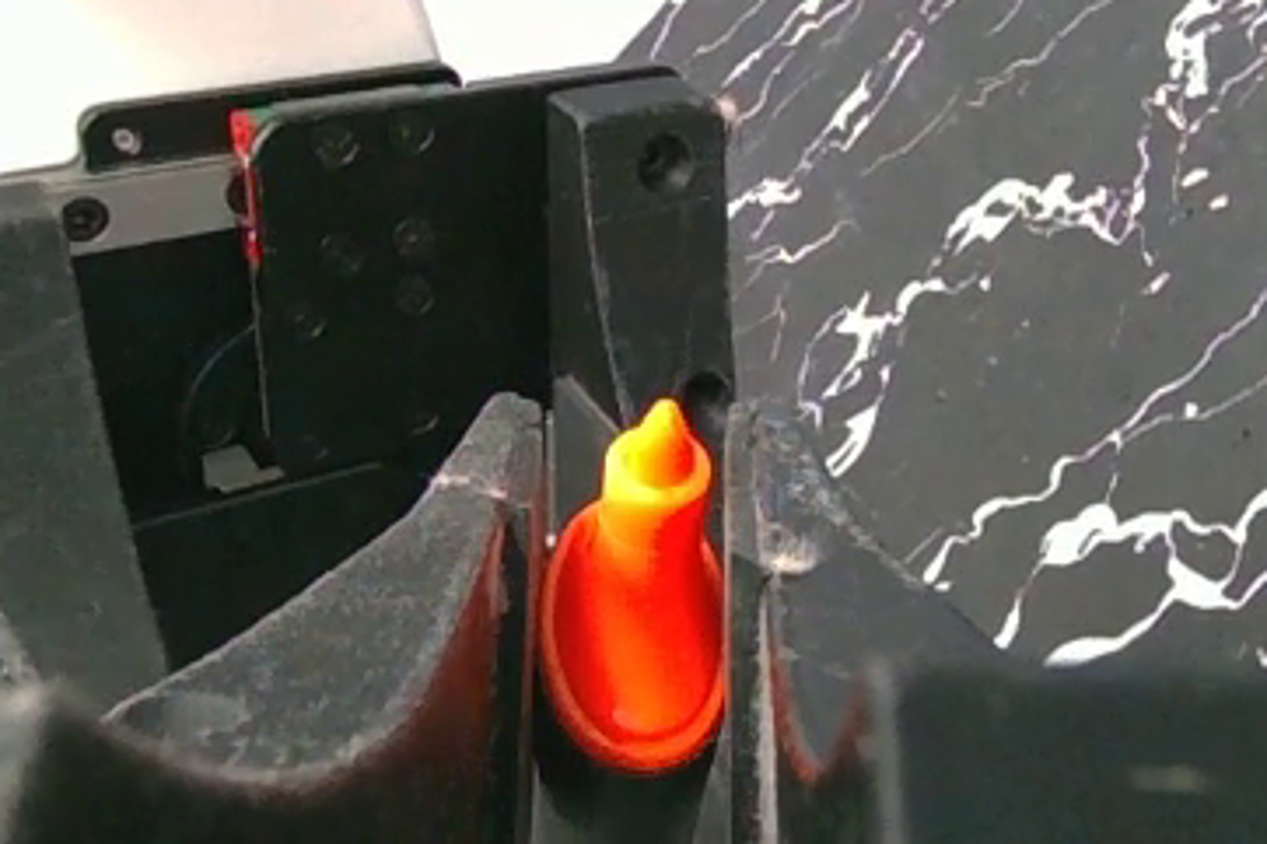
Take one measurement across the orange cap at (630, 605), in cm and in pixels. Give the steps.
Actual size ≈ 2.5 cm
Opposite edges: (624, 437), (637, 773)
Size in pixels = √((637 - 624)² + (773 - 437)²) = 336 px
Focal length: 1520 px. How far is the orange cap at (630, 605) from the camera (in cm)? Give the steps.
Depth = focal length · actual size / size in pixels = 1520 · 2.5 / 336 = 11.3 cm
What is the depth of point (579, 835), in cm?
12.1
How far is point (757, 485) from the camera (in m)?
0.115
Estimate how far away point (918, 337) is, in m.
0.419
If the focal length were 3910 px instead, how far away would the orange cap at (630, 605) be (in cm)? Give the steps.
Depth = focal length · actual size / size in pixels = 3910 · 2.5 / 336 = 29.1 cm
